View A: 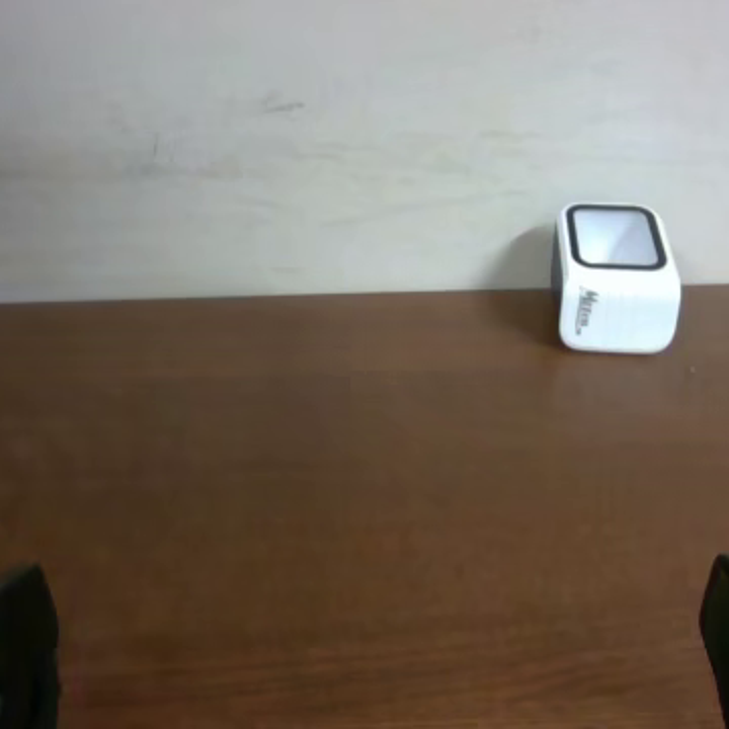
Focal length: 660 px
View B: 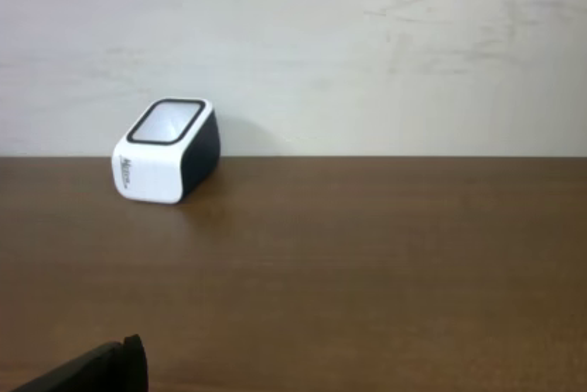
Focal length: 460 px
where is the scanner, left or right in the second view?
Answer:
left
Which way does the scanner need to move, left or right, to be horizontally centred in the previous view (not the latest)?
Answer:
left
